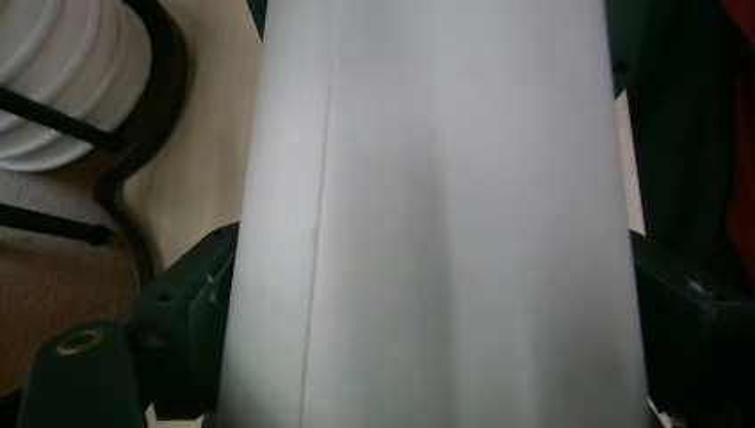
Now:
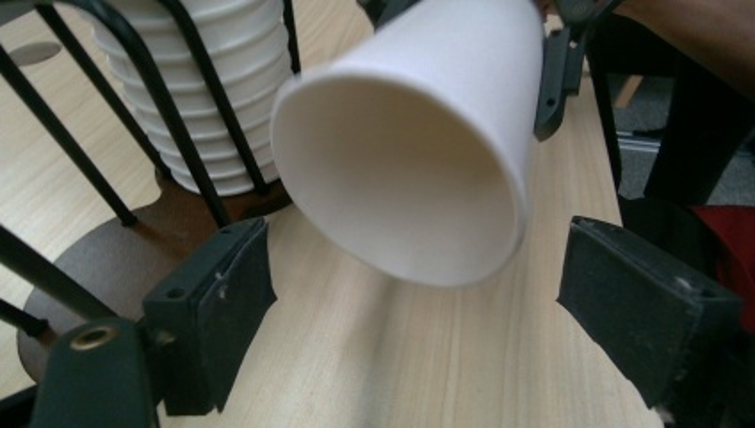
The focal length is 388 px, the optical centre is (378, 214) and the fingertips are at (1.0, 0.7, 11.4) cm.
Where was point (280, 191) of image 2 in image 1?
[139, 136]
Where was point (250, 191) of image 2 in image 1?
[91, 152]
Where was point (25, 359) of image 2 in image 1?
out of view
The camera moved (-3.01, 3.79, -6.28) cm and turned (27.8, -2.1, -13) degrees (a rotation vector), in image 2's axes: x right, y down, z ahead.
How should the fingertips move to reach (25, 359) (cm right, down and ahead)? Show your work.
In image 1: out of view, so can't triangulate
Depth: about 16.5 cm
Right of the camera = (x - centre x) * depth / focal length = (25 - 378) * 16.5 / 388 = -15.0 cm
Down from the camera = (y - centre y) * depth / focal length = (359 - 214) * 16.5 / 388 = 6.2 cm
Offset = (right, down, depth) - fingertips = (-15.0, 6.2, 16.5) - (1.0, 0.7, 11.4) = (-16.0, 5.5, 5.1) cm
If I closed now, would that point be between the fingertips? no
